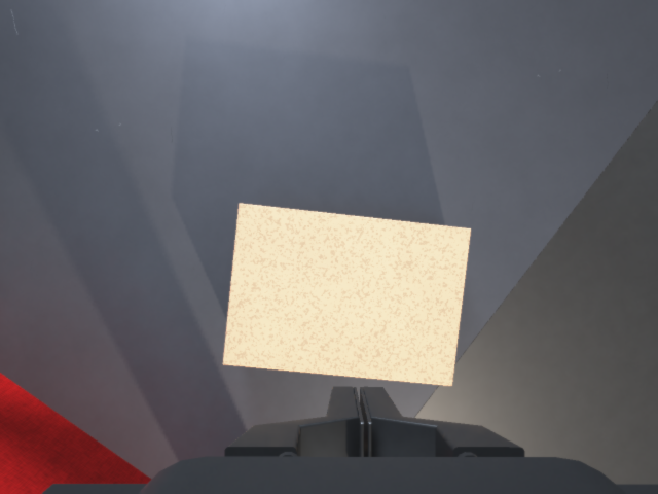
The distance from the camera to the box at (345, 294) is 357 mm.
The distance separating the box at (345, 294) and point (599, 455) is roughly 1432 mm.
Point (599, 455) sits 1304 mm from the camera.
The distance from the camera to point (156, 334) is 419 mm.
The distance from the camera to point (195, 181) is 415 mm.
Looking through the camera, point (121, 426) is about 422 mm away.
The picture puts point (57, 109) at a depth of 407 mm.
